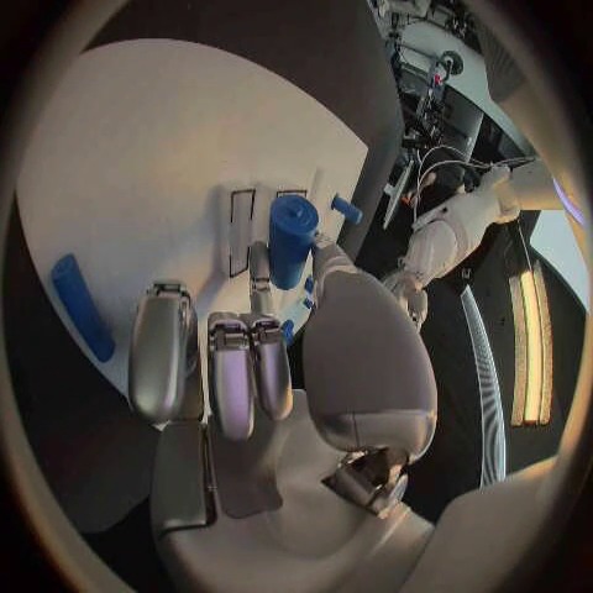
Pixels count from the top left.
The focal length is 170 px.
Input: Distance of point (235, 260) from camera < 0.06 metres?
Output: no
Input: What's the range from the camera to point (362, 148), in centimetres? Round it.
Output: Estimated at 22 centimetres.
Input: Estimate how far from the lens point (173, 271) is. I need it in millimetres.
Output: Looks like 93 millimetres.
